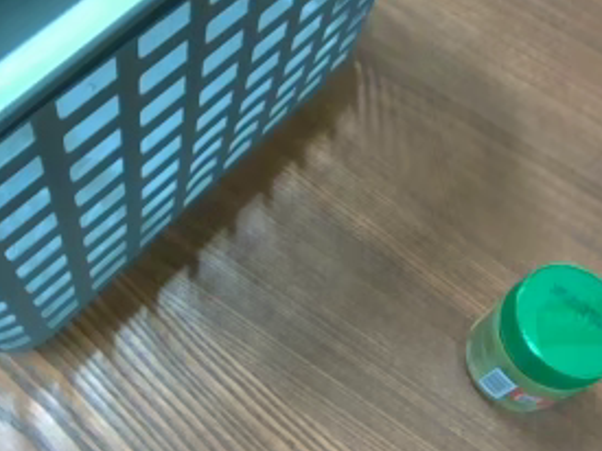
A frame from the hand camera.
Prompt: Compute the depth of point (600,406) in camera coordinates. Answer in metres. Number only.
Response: 0.454

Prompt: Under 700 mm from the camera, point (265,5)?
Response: Yes

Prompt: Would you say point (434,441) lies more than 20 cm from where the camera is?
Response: Yes

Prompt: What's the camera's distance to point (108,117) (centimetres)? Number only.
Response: 25.7

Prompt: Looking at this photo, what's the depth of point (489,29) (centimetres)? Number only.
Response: 59.2

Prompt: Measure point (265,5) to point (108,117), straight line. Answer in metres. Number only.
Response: 0.091

